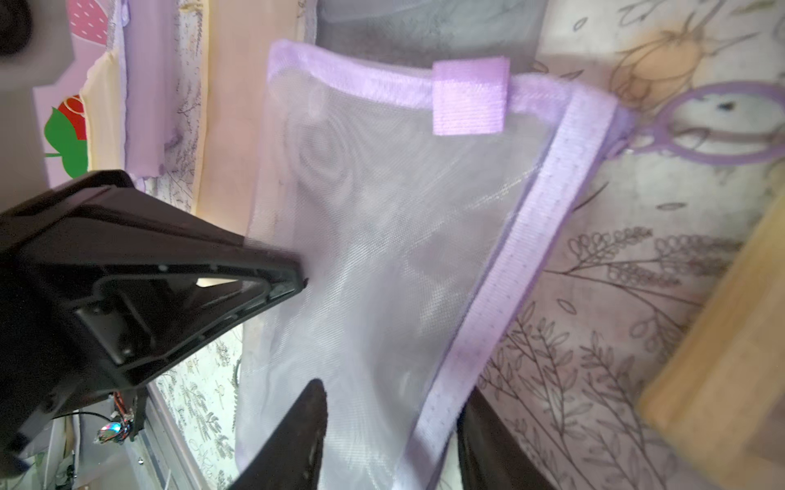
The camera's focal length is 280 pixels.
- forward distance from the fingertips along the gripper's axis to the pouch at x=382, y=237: 4 cm.
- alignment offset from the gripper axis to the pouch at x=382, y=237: Left by 0 cm; up by 4 cm.
